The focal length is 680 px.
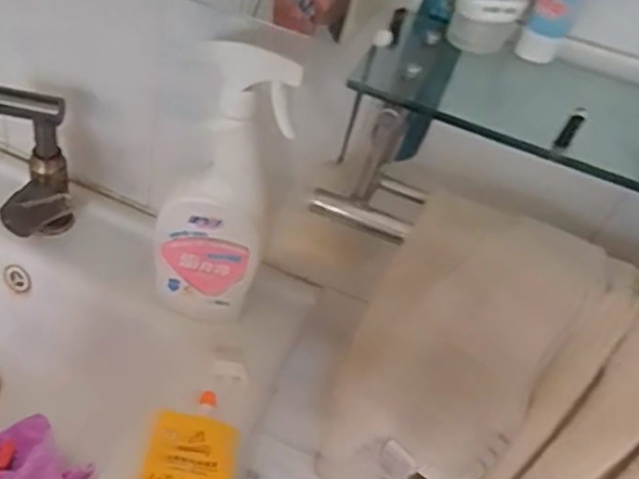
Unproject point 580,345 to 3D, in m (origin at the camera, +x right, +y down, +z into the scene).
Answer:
(0.168, 0.074, 0.494)

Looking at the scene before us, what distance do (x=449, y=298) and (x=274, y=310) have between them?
0.774 ft

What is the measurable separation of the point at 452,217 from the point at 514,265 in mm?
50

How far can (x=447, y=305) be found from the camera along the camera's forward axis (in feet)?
1.638

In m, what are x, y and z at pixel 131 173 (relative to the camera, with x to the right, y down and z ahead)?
(-0.208, -0.073, 0.727)

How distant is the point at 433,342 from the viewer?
1.706 ft

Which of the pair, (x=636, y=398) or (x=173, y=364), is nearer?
(x=636, y=398)

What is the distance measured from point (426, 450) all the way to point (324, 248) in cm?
19.4

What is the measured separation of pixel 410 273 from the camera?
50.2 centimetres

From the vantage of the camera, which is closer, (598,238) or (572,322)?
(572,322)

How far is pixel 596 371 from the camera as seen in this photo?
496 mm

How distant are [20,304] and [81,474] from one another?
0.761 feet

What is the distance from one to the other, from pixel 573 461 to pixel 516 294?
15.1cm

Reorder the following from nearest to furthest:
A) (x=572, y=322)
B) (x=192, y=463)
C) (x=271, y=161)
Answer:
1. (x=572, y=322)
2. (x=192, y=463)
3. (x=271, y=161)

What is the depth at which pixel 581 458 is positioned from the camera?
53.1cm

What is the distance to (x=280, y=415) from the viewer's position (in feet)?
2.899

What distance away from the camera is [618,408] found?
1.636 ft

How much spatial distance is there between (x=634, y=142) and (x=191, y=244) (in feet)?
1.131

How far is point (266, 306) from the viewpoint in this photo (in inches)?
27.13

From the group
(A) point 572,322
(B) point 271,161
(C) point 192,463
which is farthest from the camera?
(B) point 271,161

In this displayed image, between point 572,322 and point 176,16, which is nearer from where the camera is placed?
point 572,322

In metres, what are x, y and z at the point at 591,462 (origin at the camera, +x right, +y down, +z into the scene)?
(0.192, 0.165, 0.530)

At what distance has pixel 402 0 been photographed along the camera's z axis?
1.769ft
